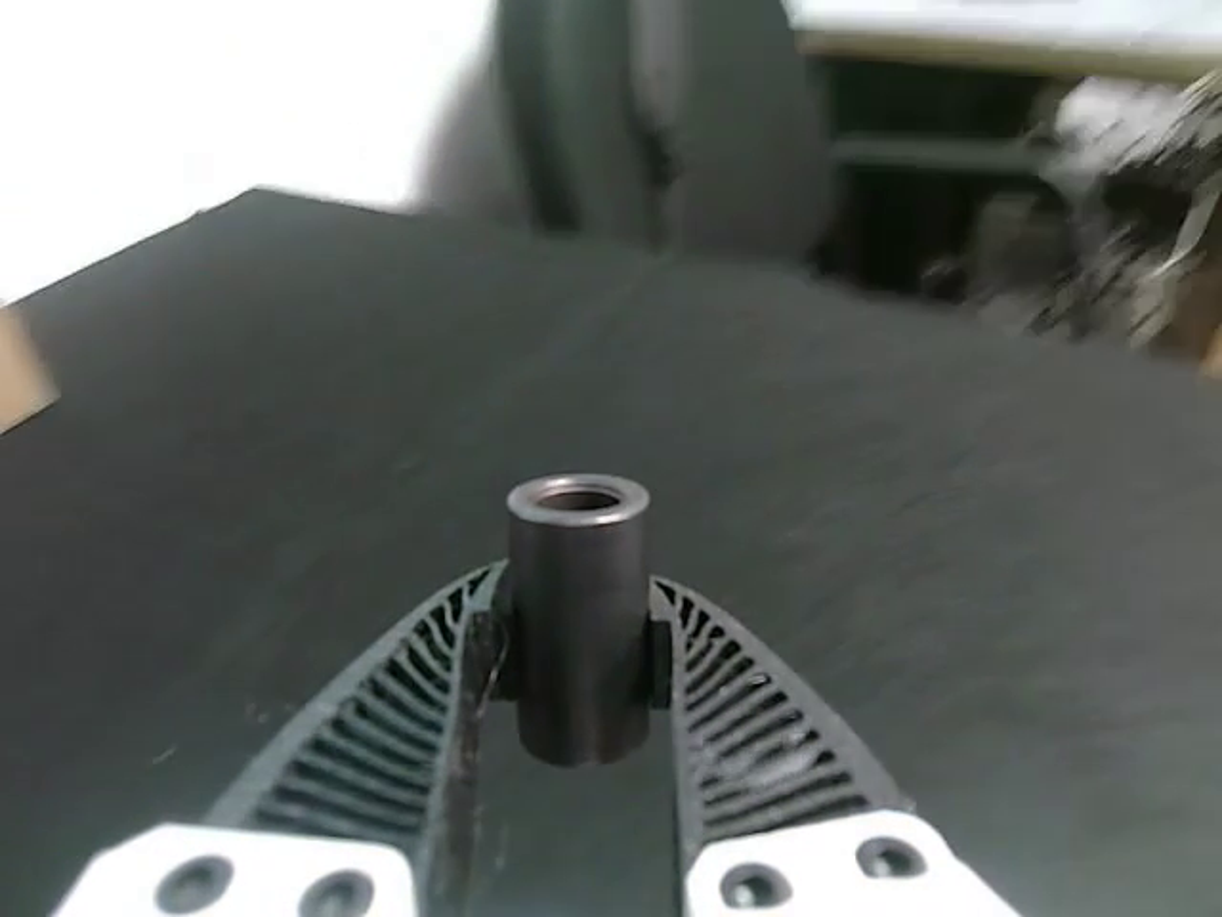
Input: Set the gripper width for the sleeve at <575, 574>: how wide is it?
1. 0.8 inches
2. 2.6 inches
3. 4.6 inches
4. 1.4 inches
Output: 1. 0.8 inches
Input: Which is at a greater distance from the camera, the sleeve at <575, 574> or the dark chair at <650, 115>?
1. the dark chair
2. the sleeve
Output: 1. the dark chair
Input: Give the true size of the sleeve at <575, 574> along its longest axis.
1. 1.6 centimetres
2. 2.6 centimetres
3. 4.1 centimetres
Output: 3. 4.1 centimetres
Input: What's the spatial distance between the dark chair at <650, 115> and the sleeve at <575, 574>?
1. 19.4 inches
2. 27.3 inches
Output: 2. 27.3 inches
